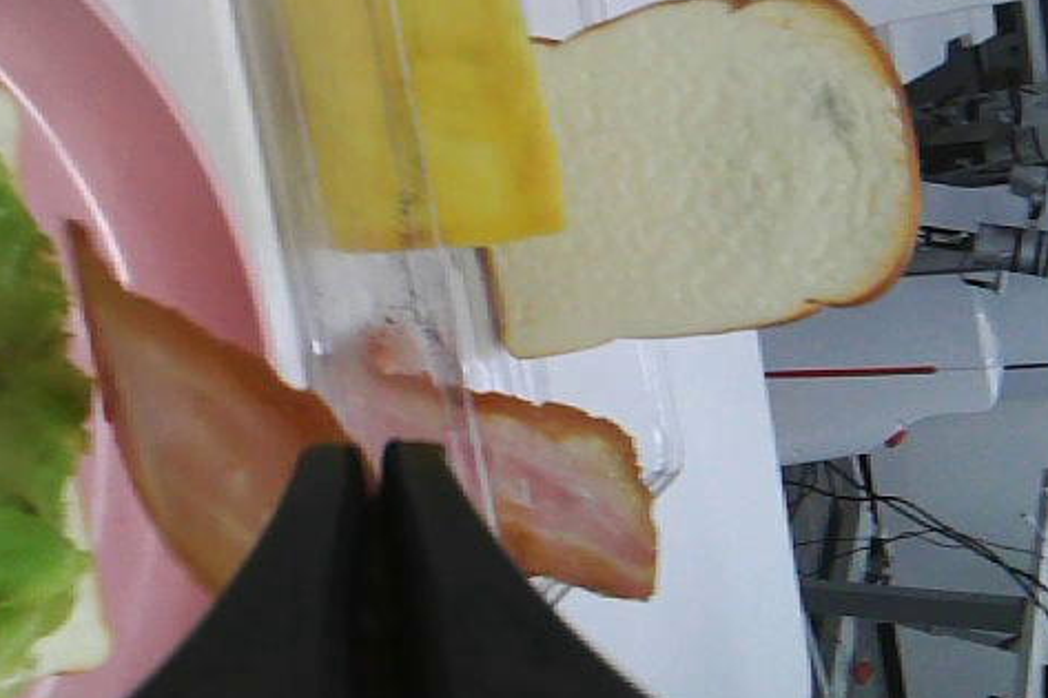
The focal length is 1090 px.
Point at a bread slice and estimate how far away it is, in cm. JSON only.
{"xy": [738, 134], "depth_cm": 32.6}
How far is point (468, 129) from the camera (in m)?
0.252
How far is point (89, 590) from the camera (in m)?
0.202
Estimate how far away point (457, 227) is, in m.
0.257
